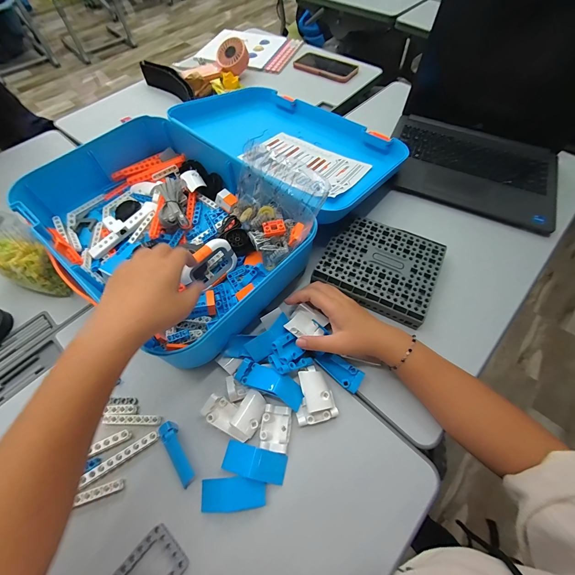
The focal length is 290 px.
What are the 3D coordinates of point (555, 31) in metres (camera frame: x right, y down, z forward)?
(0.471, -0.449, 0.511)

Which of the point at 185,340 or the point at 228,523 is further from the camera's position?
the point at 185,340

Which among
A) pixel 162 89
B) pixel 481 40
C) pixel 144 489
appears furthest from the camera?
pixel 162 89

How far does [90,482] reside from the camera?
32.3 cm

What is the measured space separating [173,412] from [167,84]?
752mm

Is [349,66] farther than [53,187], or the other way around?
[349,66]

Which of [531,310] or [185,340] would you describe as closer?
[185,340]

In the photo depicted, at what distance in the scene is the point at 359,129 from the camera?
574 mm

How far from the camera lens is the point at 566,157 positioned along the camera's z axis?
0.58 meters

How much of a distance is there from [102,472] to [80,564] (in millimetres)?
76

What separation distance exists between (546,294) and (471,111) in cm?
76.3

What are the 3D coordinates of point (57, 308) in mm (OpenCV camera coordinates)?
(-344, 32, 436)

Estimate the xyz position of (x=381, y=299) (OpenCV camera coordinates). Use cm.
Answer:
(13.4, 1.7, 41.6)

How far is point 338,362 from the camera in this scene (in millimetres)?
391

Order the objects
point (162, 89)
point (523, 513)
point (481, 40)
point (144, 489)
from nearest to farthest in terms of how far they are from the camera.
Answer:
1. point (523, 513)
2. point (144, 489)
3. point (481, 40)
4. point (162, 89)

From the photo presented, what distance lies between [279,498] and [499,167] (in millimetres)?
668

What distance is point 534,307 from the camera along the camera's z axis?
3.587 feet

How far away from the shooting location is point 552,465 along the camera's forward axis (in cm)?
28.6

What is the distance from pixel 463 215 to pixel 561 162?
249 mm

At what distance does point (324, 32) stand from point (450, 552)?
1.71 metres

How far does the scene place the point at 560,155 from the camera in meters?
0.59

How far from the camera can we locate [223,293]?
0.42 metres

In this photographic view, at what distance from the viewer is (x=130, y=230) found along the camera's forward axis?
468 millimetres
